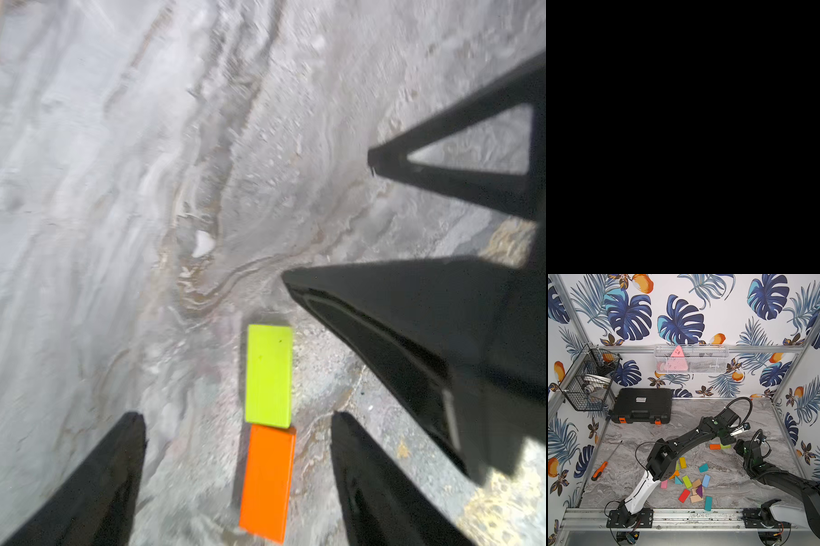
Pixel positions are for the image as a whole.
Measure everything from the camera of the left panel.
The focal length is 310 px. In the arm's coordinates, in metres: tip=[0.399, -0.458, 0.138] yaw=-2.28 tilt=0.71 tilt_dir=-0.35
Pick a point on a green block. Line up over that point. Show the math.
Green block: at (269, 376)
Spot straight below the gripper: (287, 372)
Offset right in the picture ≈ -0.012 m
Offset up in the picture ≈ -0.003 m
Picture right, in the arm's axes = (cos(yaw), sin(yaw)) = (cos(-2.28), sin(-2.28)) = (-0.651, -0.759)
Picture up, in the arm's axes = (-sin(yaw), cos(yaw)) = (0.759, -0.651)
Move = offset right × picture right + offset up × picture up = -0.012 × (-0.651, -0.759) + (-0.003) × (0.759, -0.651) = (0.006, 0.011) m
Target = tip + move = (0.399, -0.458) + (0.006, 0.011) = (0.405, -0.447) m
Distance to move = √(0.006² + 0.011²) = 0.013 m
Lined up before the move (within 0.02 m)? 0.013 < 0.02, so yes
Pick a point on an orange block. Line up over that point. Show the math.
Orange block: at (267, 483)
Spot straight below the gripper: (287, 372)
Offset right in the picture ≈ -0.016 m
Offset up in the picture ≈ -0.064 m
Picture right, in the arm's axes = (cos(yaw), sin(yaw)) = (cos(-2.28), sin(-2.28)) = (-0.651, -0.759)
Picture up, in the arm's axes = (-sin(yaw), cos(yaw)) = (0.759, -0.651)
Move = offset right × picture right + offset up × picture up = -0.016 × (-0.651, -0.759) + (-0.064) × (0.759, -0.651) = (-0.038, 0.054) m
Target = tip + move = (0.399, -0.458) + (-0.038, 0.054) = (0.361, -0.404) m
Distance to move = √((-0.038)² + 0.054²) = 0.066 m
Lined up before the move (within 0.02 m)? 0.066 ≥ 0.02, so no
